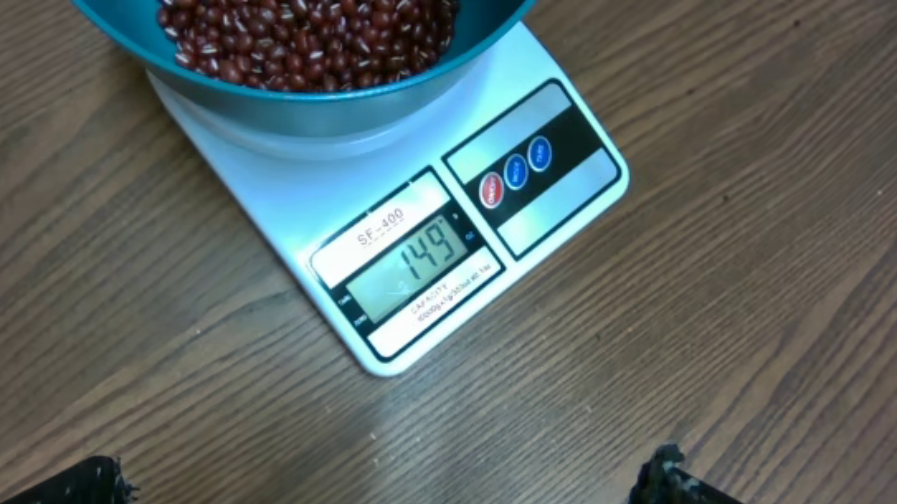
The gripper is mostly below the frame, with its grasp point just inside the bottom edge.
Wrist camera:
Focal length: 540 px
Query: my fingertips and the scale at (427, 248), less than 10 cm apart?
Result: no
